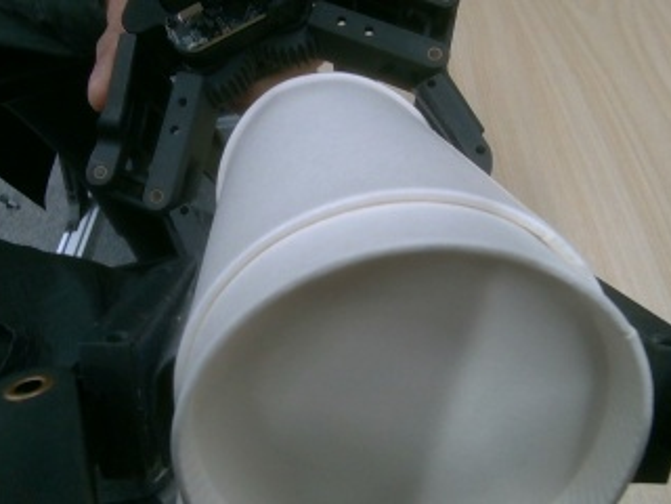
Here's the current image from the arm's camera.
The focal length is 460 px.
Query: Depth check: is the point at (615, 370) in front of the point at (590, 108) from the camera's point of view?
Result: yes
Query: Say the depth of the point at (284, 416).
Result: The photo places the point at (284, 416) at a depth of 2.6 inches.
Query: What distance separates the point at (284, 416) from the point at (615, 370)?
Result: The point at (284, 416) and the point at (615, 370) are 1.9 inches apart.
Query: Report the depth value at the point at (653, 47).
Result: Measured from the camera, the point at (653, 47) is 12.3 inches away.
Query: Which is the closer of the two, the point at (391, 246) or the point at (657, 465)?
Result: When the point at (391, 246) and the point at (657, 465) are compared by distance to the camera, the closer is the point at (391, 246).
Query: What's the camera's distance to the point at (630, 454)?
Result: Along the camera's viewing axis, the point at (630, 454) is 2.7 inches out.
